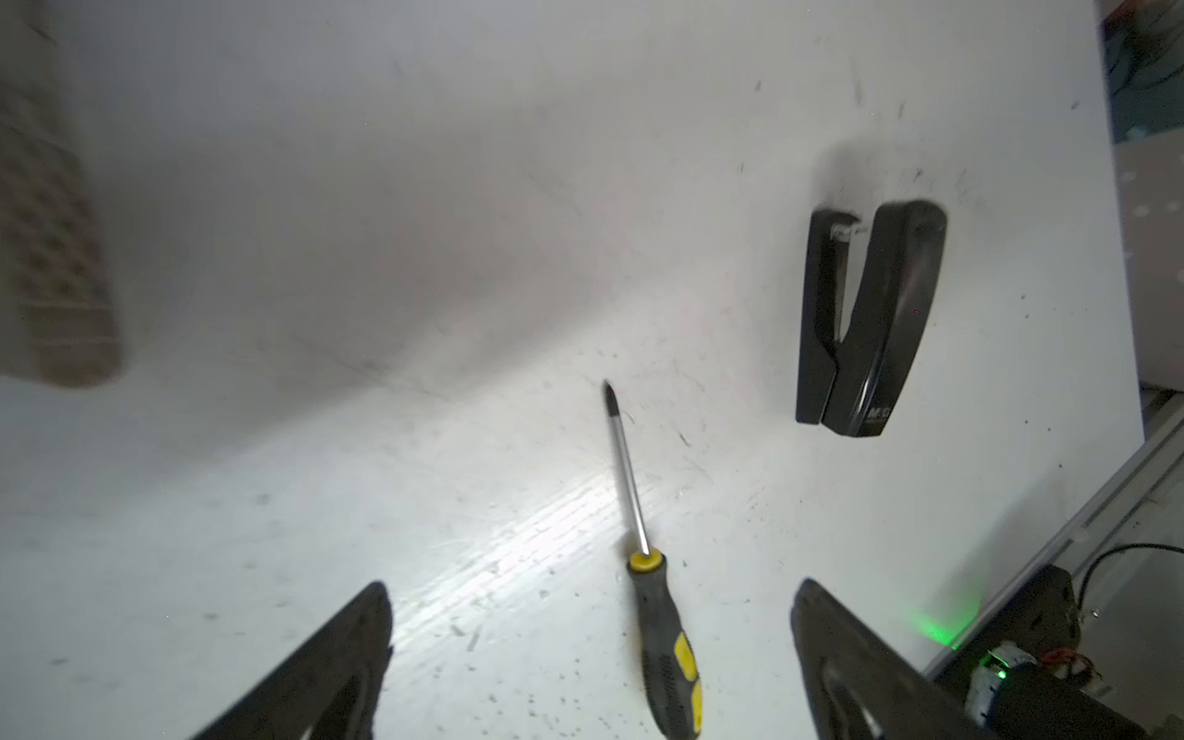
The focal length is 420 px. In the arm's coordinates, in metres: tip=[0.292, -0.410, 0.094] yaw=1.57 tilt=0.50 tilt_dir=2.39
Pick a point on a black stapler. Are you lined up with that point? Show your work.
Black stapler: at (853, 374)
Where the gripper would land: (520, 471)
Gap right in the image ≈ 0.150 m
Gap up in the image ≈ 0.034 m
Image right, in the arm's axes = (cos(yaw), sin(yaw)) = (cos(1.57), sin(1.57)) = (0.001, 1.000)
Image up, in the arm's axes = (-sin(yaw), cos(yaw)) = (-1.000, 0.001)
Move = gap right × image right + gap up × image up = 0.150 × (0.001, 1.000) + 0.034 × (-1.000, 0.001) = (-0.034, 0.150) m
Target = tip + move = (0.292, -0.410) + (-0.034, 0.150) = (0.258, -0.260) m
Distance to move = √((-0.034)² + 0.150²) = 0.154 m
Lined up (within 0.02 m)? 0.154 ≥ 0.02, so no
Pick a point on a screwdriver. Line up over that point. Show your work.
Screwdriver: at (668, 658)
Where the gripper would land: (520, 471)
Gap right in the image ≈ 0.059 m
Gap up in the image ≈ -0.079 m
Image right, in the arm's axes = (cos(yaw), sin(yaw)) = (cos(1.57), sin(1.57)) = (0.001, 1.000)
Image up, in the arm's axes = (-sin(yaw), cos(yaw)) = (-1.000, 0.001)
Move = gap right × image right + gap up × image up = 0.059 × (0.001, 1.000) + (-0.079) × (-1.000, 0.001) = (0.079, 0.059) m
Target = tip + move = (0.292, -0.410) + (0.079, 0.059) = (0.371, -0.351) m
Distance to move = √(0.079² + 0.059²) = 0.099 m
Lined up to begin with (within 0.02 m)? 0.099 ≥ 0.02, so no
